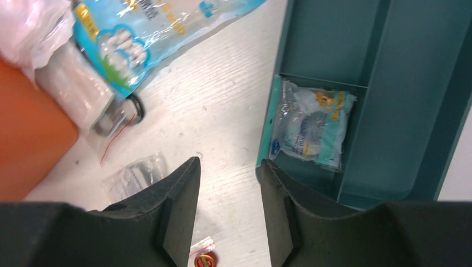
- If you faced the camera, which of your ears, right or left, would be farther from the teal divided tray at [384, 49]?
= right
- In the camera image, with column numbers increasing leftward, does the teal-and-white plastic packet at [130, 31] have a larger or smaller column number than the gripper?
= larger
